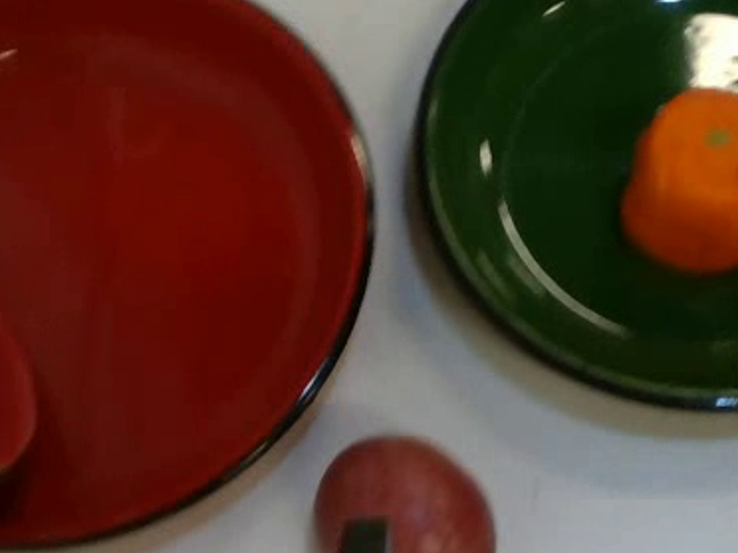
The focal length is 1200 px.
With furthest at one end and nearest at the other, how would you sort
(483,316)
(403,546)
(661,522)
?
(483,316) > (661,522) > (403,546)

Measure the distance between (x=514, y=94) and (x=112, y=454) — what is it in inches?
8.77

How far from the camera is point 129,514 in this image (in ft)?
1.419

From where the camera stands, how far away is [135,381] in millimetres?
481

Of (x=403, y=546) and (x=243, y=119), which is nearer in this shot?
(x=403, y=546)

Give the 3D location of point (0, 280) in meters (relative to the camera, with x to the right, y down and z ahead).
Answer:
(-0.151, 0.002, 0.505)

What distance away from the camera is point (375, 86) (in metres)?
0.529

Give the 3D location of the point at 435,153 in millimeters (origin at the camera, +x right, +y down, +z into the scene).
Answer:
(27, -49, 480)

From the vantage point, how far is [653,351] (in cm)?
45.9

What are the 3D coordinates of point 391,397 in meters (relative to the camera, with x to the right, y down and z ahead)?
(0.009, 0.048, 0.472)

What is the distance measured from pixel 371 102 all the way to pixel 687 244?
6.01 inches

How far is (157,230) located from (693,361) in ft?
0.737

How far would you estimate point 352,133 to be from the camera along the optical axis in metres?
0.482

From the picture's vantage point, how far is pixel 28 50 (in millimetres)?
537

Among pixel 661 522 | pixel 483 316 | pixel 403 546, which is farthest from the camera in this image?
pixel 483 316

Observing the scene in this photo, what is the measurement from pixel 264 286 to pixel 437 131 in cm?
9.4

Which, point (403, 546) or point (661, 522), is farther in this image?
point (661, 522)

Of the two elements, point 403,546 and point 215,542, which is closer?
point 403,546

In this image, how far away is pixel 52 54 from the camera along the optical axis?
537 mm

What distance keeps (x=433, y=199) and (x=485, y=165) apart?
0.128ft

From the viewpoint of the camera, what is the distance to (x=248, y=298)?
1.609 feet

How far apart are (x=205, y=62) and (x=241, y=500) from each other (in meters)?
0.192

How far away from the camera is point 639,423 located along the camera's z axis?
0.456 metres
